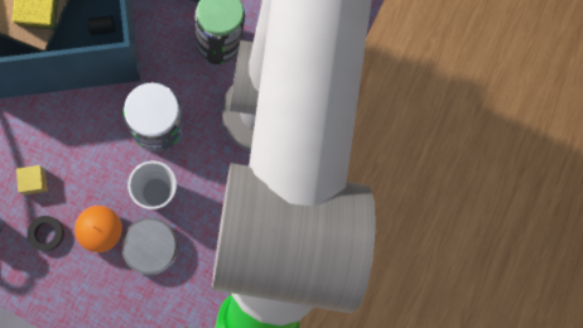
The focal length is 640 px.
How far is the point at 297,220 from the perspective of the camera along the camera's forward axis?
463 millimetres

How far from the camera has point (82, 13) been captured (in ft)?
3.42

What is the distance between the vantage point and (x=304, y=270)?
0.47 m

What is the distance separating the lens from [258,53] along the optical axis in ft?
2.42

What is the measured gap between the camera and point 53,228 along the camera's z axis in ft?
3.22
